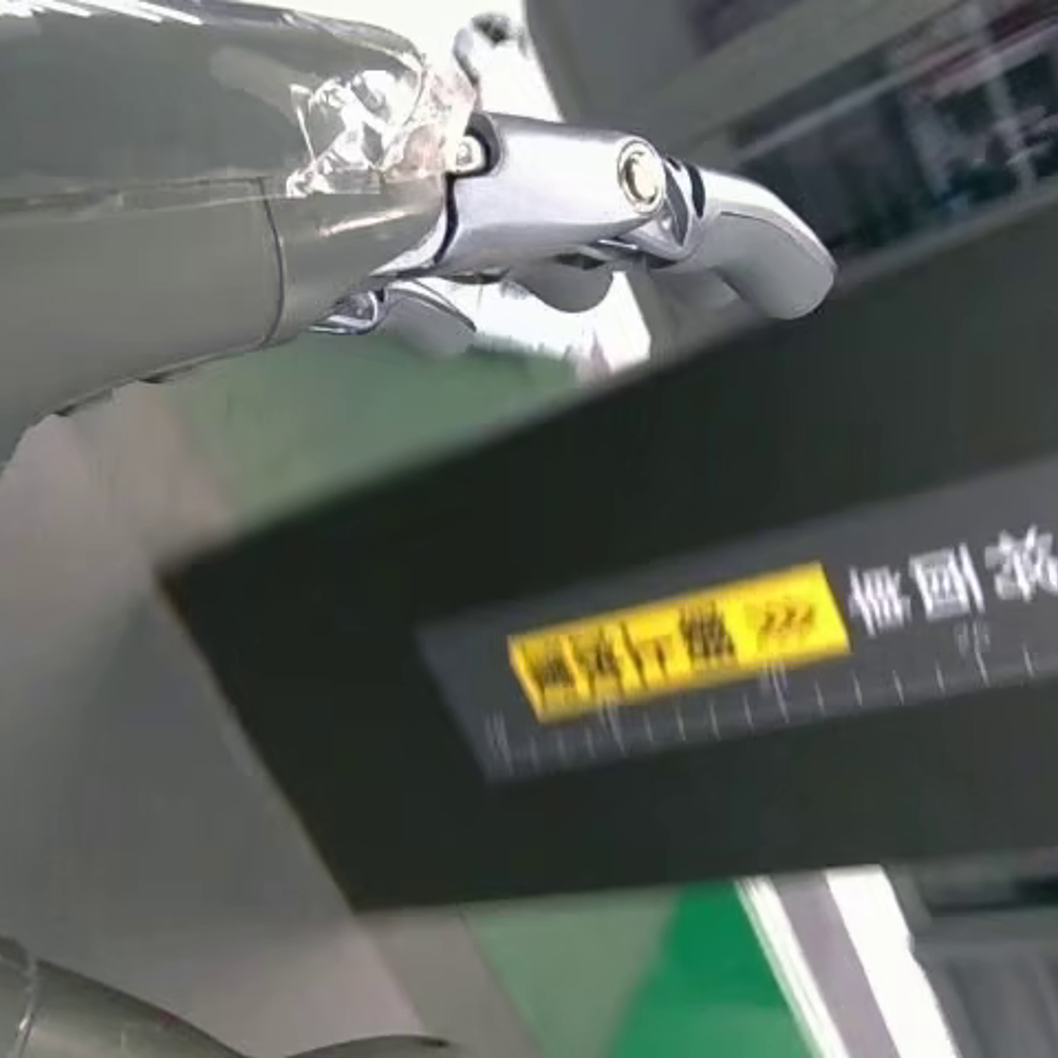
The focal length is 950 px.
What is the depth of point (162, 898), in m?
0.26
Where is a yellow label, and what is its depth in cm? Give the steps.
Position in the image: (752, 627)
Edges: (667, 600), (689, 688)
Span in pixels = √((689 − 667)² + (688 − 600)²) = 91 px
Real span ≈ 2.2 cm
Depth = focal length × real span / span in pixels = 950 × 2.2 / 91 = 23.0 cm
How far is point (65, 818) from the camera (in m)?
0.24
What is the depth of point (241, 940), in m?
0.27
